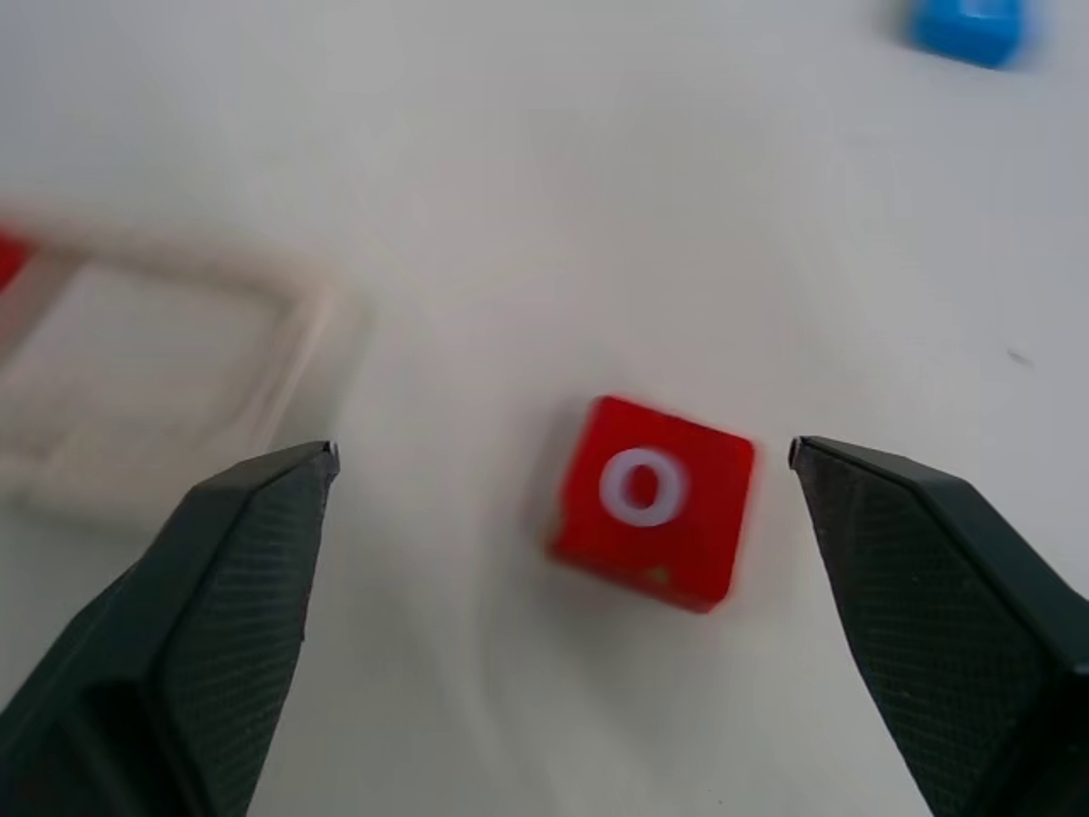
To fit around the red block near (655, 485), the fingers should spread 3.1 centimetres.
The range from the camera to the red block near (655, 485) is 11.9 centimetres.
